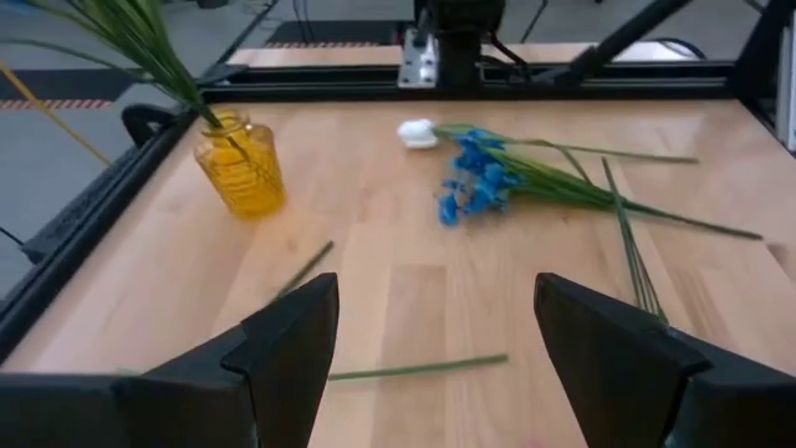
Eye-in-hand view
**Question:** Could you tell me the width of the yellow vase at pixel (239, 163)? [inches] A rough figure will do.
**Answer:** Around 3 in.

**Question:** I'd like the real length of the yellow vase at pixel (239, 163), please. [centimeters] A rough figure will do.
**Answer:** Around 11 cm.

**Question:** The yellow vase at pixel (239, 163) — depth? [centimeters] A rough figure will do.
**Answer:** Around 36 cm.

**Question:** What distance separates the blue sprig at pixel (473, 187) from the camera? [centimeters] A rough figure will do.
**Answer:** Around 40 cm.

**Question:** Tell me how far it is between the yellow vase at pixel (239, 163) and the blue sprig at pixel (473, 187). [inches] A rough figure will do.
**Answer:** Around 9 in.

